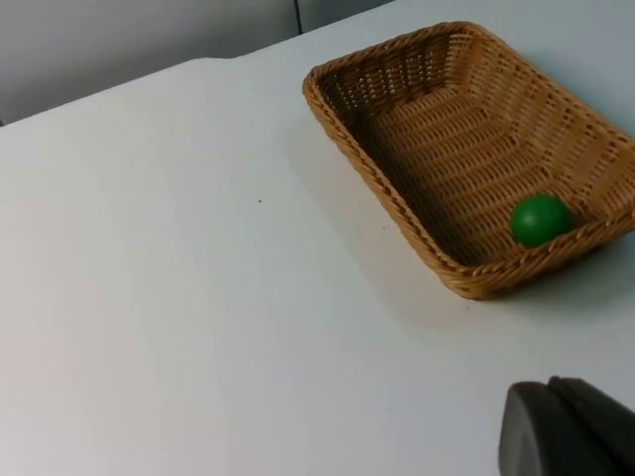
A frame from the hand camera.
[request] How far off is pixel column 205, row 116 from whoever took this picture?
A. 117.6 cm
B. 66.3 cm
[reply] B
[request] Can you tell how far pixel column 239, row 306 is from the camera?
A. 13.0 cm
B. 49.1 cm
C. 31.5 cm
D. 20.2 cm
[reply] B
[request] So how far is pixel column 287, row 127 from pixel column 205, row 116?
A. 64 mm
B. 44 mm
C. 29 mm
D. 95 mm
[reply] D
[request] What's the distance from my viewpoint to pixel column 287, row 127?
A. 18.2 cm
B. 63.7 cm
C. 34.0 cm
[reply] B
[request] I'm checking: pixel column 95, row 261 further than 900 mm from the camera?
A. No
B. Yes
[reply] A
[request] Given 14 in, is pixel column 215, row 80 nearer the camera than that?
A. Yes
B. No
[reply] B
